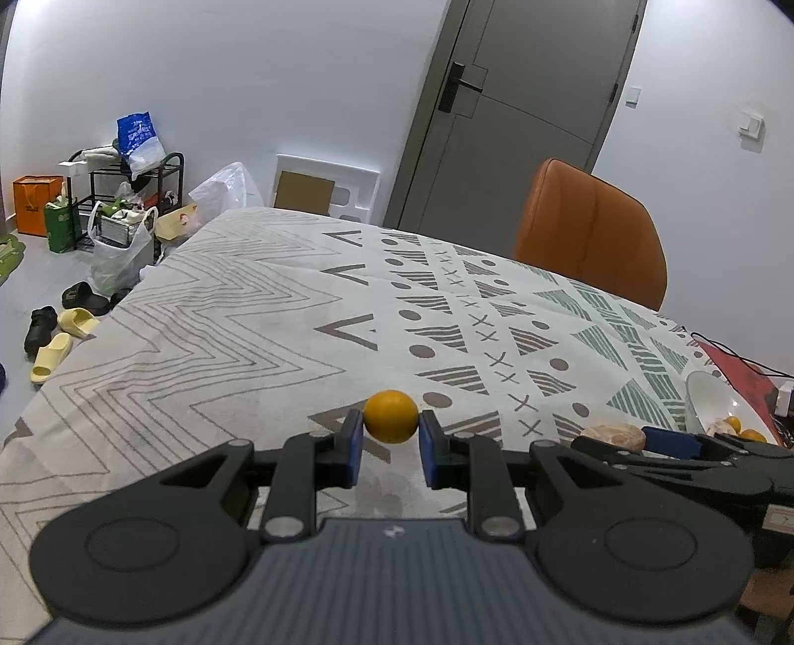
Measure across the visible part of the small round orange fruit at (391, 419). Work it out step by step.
True size ≈ 2.2 cm
Opposite edges: (391, 390), (391, 443)
Size in pixels = 443 − 390 = 53 px
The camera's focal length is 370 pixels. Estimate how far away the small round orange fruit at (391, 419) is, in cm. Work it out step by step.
Depth = focal length × true size ÷ size in pixels = 370 × 2.2 ÷ 53 = 15.4 cm
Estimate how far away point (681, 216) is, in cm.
94.7
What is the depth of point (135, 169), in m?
1.175
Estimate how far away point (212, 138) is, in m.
1.348
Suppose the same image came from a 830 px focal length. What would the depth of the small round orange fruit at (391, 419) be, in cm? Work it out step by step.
Depth = focal length × true size ÷ size in pixels = 830 × 2.2 ÷ 53 = 34.5 cm
